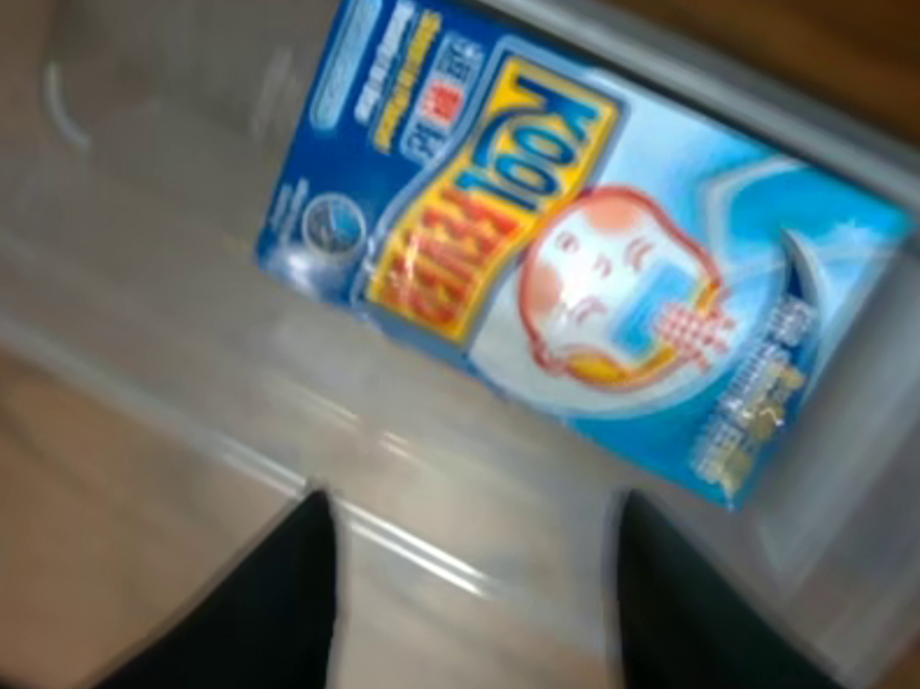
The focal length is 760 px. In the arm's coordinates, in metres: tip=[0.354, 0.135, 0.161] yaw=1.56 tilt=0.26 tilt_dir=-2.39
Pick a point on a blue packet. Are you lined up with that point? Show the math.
Blue packet: pixel (557, 226)
Spot straight below the gripper: (561, 283)
Error right in the image ≈ -0.001 m
Error up in the image ≈ 0.017 m
Image right, in the arm's axes = (cos(yaw), sin(yaw)) = (cos(1.56), sin(1.56)) = (0.011, 1.000)
Image up, in the arm's axes = (-sin(yaw), cos(yaw)) = (-1.000, 0.011)
Move = error right × image right + error up × image up = -0.001 × (0.011, 1.000) + 0.017 × (-1.000, 0.011) = (-0.017, -0.001) m
Target = tip + move = (0.354, 0.135) + (-0.017, -0.001) = (0.337, 0.134) m
Length of the move = √((-0.017)² + (-0.001)²) = 0.017 m
Lined up (within 0.02 m)? 0.017 < 0.02, so yes
